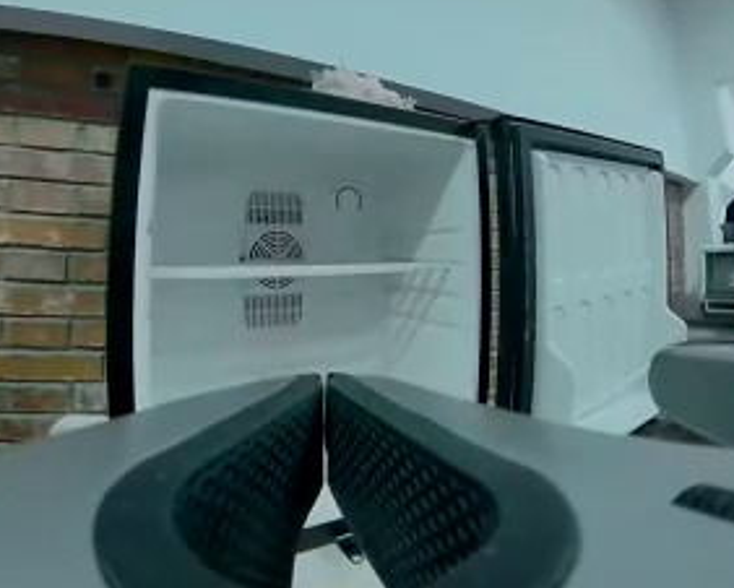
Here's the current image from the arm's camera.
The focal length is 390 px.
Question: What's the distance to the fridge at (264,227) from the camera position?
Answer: 22.1 in.

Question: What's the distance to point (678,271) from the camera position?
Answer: 95.4 in.

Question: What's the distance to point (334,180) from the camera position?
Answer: 24.0 in.

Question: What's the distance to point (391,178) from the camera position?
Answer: 23.7 in.

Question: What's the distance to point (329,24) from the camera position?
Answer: 26.6 in.

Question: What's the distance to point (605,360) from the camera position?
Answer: 23.0 in.

